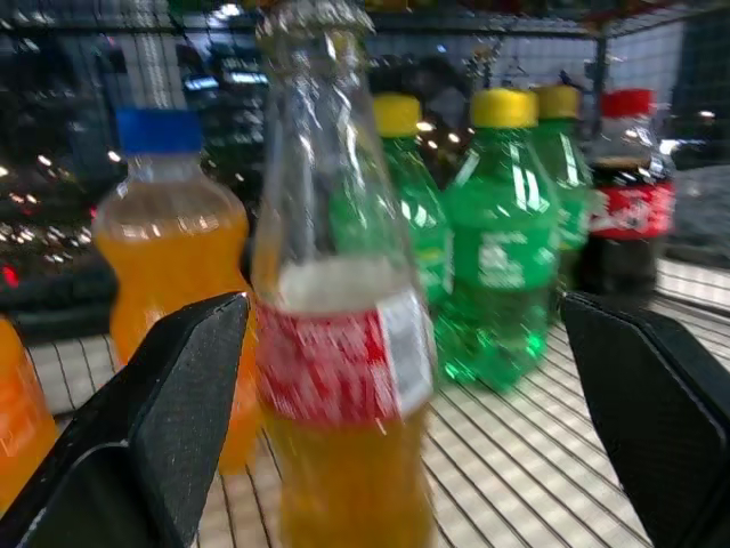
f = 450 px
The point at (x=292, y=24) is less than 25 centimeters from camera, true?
Yep.
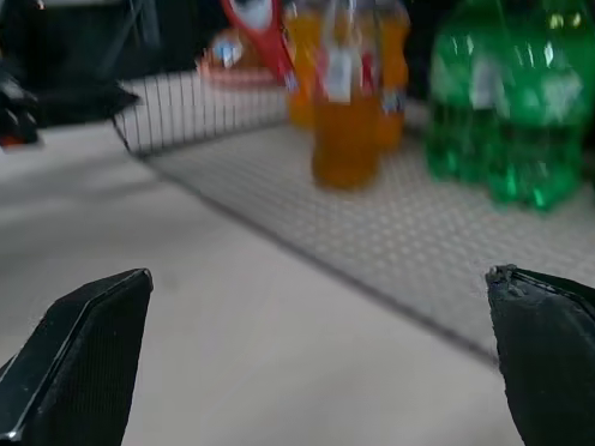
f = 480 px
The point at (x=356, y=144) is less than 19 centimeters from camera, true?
Nope.
